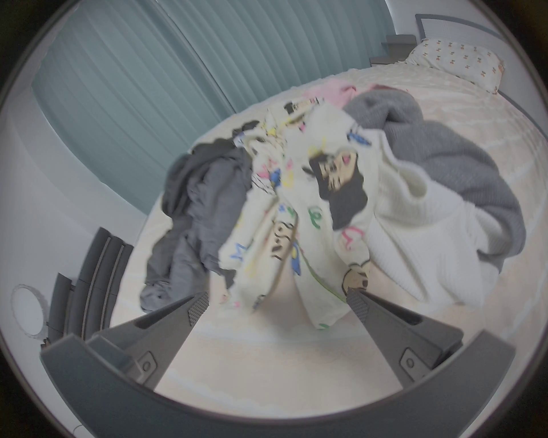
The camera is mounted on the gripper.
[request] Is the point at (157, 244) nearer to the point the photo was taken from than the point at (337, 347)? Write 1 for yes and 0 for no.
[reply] 0
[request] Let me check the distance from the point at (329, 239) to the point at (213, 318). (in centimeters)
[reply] About 15.6 cm.
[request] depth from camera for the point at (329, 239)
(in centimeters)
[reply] I'd say 10.4 cm.
